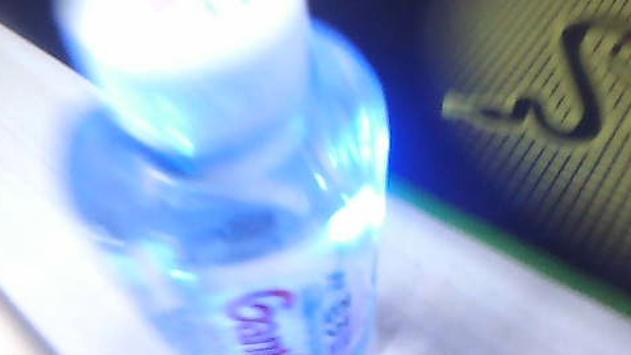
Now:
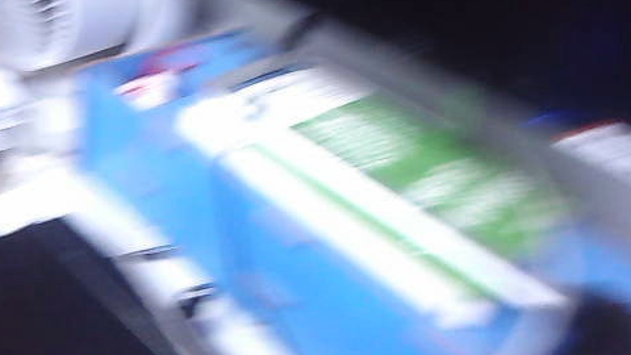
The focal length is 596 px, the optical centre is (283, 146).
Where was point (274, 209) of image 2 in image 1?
out of view
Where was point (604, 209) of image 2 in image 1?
out of view
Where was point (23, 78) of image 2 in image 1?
out of view
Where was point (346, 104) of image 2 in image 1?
out of view
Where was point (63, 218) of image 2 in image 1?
out of view
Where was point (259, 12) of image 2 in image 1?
out of view
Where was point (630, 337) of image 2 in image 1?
out of view
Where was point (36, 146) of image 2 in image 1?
out of view
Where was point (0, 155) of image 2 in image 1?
out of view
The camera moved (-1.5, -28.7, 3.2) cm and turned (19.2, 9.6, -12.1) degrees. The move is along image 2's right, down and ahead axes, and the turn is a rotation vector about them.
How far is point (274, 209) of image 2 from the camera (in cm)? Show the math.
Match in image 1: out of view, so can't triangulate
Depth ≈ 41.6 cm
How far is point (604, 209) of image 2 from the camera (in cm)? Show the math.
Match in image 1: out of view, so can't triangulate
Depth ≈ 46.0 cm
